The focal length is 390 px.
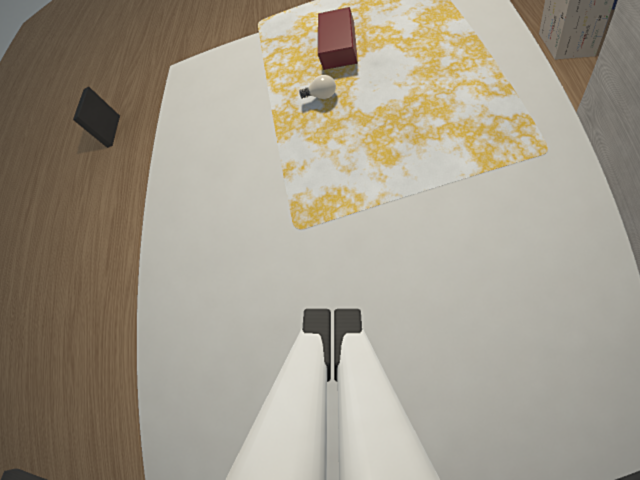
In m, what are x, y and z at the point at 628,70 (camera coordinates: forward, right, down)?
(0.466, 0.518, -0.292)

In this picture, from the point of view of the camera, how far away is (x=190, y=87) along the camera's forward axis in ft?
1.639

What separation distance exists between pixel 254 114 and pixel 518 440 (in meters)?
0.433

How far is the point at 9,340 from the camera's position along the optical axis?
1714 mm

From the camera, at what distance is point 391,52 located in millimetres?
421

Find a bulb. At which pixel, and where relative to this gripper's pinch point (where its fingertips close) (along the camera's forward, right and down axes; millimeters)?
[319,88], offset (269, -6, -190)

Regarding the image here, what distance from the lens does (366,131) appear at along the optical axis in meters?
0.389

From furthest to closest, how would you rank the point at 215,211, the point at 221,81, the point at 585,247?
1. the point at 221,81
2. the point at 215,211
3. the point at 585,247

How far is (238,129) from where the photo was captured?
441mm

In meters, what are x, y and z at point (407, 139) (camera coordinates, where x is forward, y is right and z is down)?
(0.373, 0.087, -0.101)

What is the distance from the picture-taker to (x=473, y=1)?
0.421m

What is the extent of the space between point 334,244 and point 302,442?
10.98 inches

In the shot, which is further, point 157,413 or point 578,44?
point 578,44

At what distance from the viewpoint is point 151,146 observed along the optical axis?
5.952 ft

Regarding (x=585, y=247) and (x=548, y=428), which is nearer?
(x=548, y=428)

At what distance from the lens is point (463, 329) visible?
0.976 feet

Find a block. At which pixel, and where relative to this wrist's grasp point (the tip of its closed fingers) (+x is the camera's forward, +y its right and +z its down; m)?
[336,39], offset (0.283, 0.012, -0.261)

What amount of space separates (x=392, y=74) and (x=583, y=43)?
58.67 inches

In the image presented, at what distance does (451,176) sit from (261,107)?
0.238 m
